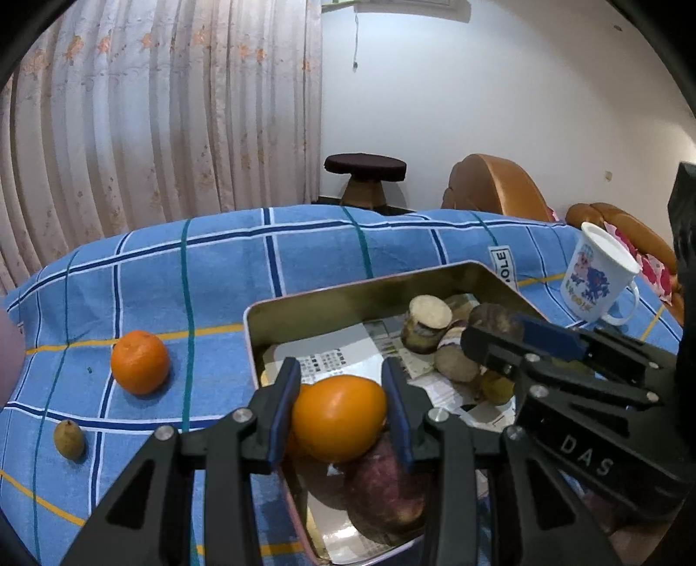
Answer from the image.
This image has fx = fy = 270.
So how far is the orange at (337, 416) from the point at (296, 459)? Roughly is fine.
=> roughly 66 mm
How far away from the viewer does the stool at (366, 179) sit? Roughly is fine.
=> roughly 1791 mm
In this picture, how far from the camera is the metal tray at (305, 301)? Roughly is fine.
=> roughly 171 mm
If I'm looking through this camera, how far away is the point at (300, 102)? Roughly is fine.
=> roughly 1603 mm
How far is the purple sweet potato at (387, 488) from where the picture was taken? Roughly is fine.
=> roughly 79 mm
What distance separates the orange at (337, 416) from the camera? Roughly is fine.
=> roughly 87 mm
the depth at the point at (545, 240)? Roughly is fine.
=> roughly 277 mm
